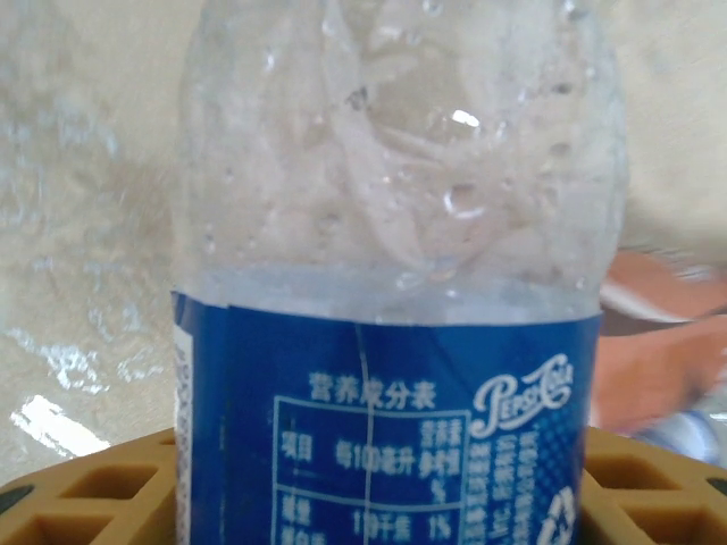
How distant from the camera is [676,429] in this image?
15.8 centimetres

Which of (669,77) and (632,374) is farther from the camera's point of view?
(669,77)

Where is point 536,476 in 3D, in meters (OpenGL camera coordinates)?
(0.021, -0.024, -0.051)

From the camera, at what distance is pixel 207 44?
144 millimetres

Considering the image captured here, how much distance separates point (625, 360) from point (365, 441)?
0.091 metres

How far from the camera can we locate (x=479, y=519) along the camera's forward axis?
0.049 m

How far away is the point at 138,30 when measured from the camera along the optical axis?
0.139m

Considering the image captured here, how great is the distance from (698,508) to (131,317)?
14.1 centimetres

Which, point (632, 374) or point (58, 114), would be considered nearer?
point (632, 374)

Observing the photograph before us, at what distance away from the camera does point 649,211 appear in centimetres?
19.6

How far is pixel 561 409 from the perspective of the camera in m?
0.053

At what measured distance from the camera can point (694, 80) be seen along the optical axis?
205 mm

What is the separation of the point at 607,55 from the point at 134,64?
0.618 feet

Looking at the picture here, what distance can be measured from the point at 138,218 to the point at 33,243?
0.030 m

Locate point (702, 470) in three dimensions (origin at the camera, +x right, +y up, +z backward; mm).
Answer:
(50, -29, -63)

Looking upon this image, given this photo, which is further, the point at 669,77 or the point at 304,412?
the point at 669,77

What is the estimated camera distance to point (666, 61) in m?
0.200
